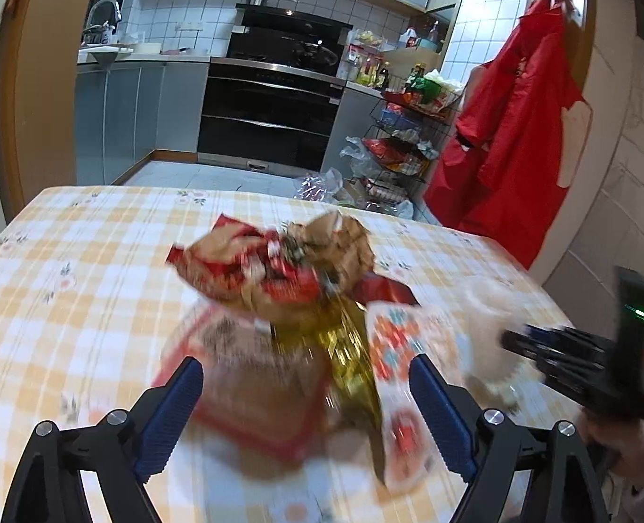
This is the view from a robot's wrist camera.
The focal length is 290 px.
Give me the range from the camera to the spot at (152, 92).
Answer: roughly 1.376 m
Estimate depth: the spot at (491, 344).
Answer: roughly 0.250 m
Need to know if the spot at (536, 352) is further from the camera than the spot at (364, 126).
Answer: no
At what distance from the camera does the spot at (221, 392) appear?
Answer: roughly 0.195 m
